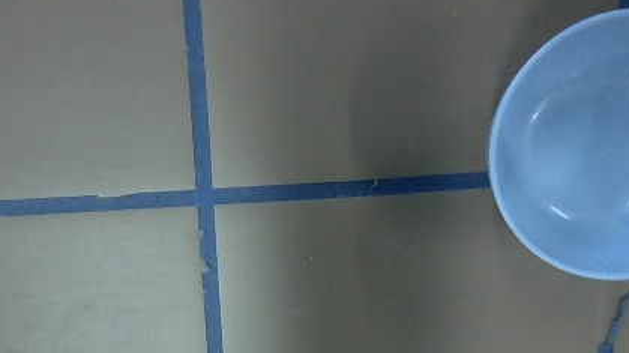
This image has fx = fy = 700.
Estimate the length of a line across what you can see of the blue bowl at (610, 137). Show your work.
Physical size ≈ 13.4 cm
Opposite edges: (610, 12), (610, 278)
Size in pixels = 278 - 12 = 266 px
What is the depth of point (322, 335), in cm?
43.3
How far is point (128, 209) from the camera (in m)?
0.419
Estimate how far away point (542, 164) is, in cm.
40.0
